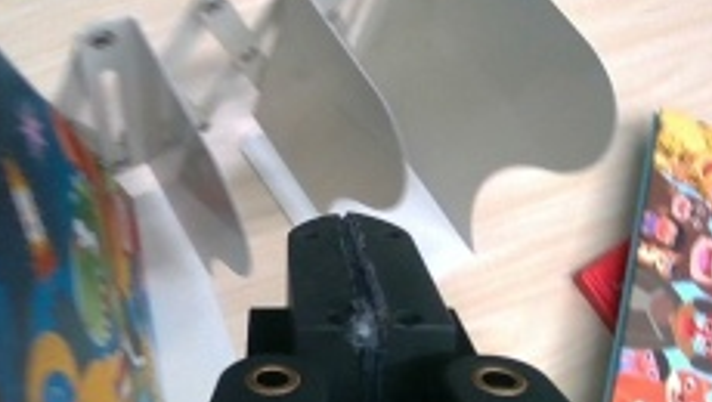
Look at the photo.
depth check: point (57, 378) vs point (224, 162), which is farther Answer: point (224, 162)
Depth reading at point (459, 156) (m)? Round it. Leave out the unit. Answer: 0.38
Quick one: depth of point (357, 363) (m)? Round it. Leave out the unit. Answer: 0.08
